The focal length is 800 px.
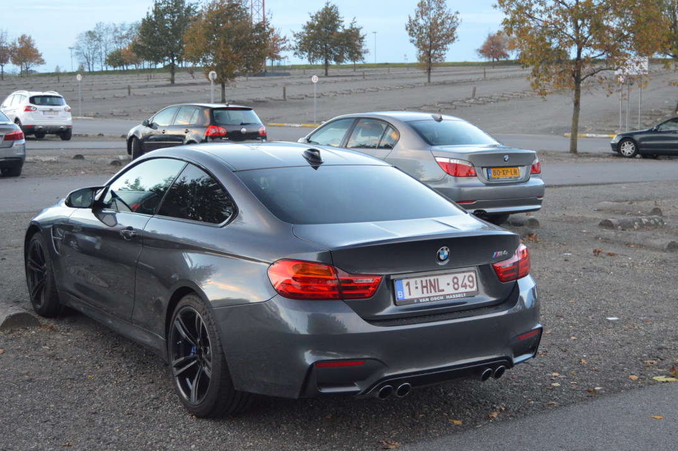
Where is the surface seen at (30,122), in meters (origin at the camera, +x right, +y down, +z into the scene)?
(-11.51, -3.85, 30.11)

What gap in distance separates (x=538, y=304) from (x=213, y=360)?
1814 mm

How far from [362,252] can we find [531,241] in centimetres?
672

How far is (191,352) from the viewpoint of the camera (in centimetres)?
444

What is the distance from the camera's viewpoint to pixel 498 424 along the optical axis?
4.28m

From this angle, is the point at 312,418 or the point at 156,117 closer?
the point at 312,418

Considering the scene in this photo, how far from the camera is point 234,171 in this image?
4.62 m

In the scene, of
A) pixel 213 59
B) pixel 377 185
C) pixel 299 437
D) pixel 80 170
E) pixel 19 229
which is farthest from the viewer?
pixel 213 59

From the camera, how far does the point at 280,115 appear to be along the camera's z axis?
4885cm

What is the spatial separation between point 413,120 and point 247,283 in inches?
285

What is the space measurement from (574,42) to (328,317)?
2595cm

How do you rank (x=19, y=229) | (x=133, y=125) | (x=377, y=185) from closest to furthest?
(x=377, y=185) → (x=19, y=229) → (x=133, y=125)

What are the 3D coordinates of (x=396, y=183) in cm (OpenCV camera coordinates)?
(35, -26, 499)

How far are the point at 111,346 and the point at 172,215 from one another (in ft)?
4.70

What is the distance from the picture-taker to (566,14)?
27333mm

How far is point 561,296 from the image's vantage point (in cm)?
716

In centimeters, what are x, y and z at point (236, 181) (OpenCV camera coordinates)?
(-57, -25, 452)

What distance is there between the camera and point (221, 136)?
19017 mm

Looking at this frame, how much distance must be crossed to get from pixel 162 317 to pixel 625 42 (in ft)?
85.4

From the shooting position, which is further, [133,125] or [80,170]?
[133,125]

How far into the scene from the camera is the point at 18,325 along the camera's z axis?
19.4ft

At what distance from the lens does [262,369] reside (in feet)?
12.9

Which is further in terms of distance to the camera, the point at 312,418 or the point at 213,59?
the point at 213,59
